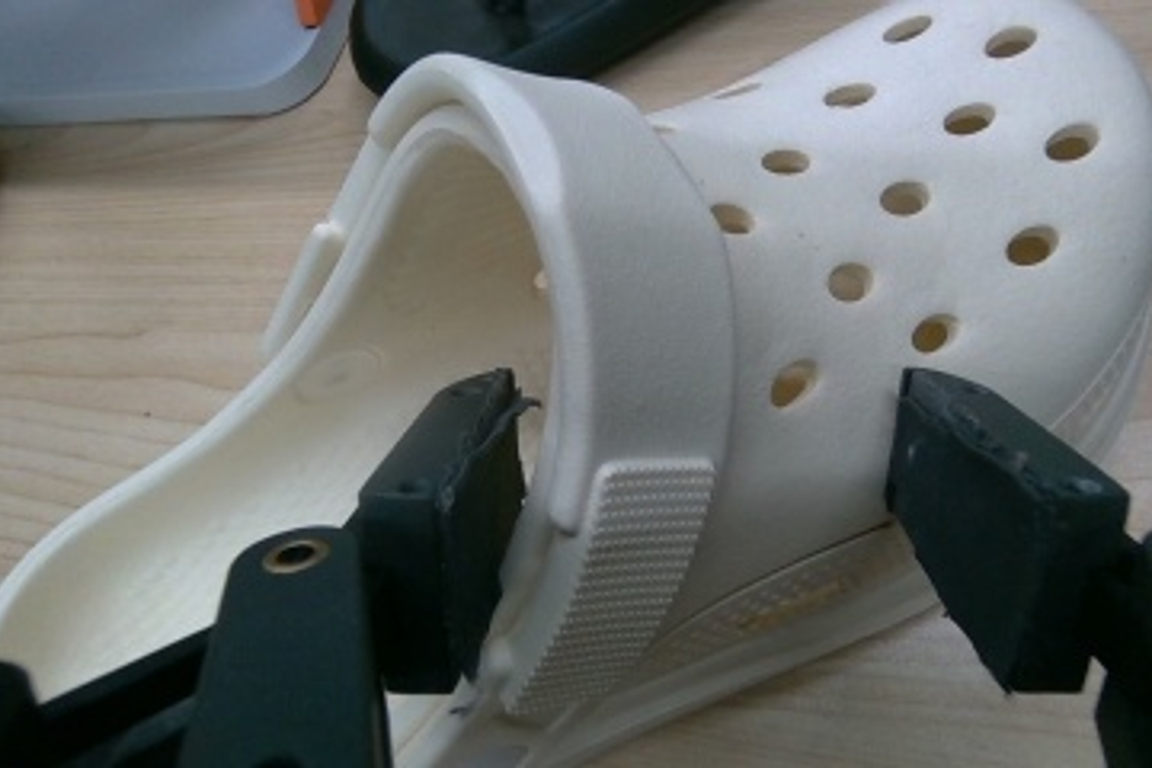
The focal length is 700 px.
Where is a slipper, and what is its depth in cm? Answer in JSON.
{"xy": [561, 40], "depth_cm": 22.3}
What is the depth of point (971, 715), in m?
0.138
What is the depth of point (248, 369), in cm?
21.0
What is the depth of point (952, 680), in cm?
14.2
